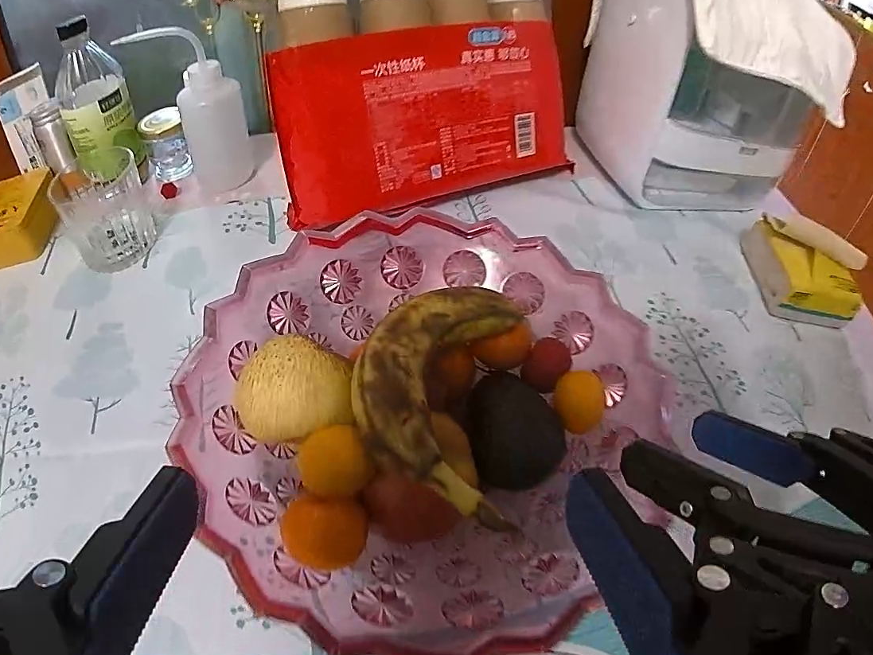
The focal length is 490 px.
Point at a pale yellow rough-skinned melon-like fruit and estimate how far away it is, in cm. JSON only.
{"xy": [292, 390], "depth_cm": 22.8}
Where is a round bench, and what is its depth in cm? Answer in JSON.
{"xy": [21, 358], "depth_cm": 33.7}
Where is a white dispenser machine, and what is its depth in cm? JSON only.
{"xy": [689, 78], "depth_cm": 31.7}
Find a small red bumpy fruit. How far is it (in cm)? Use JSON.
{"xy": [545, 363], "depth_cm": 28.4}
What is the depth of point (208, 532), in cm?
20.0
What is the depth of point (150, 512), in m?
0.09
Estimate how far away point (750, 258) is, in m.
0.41
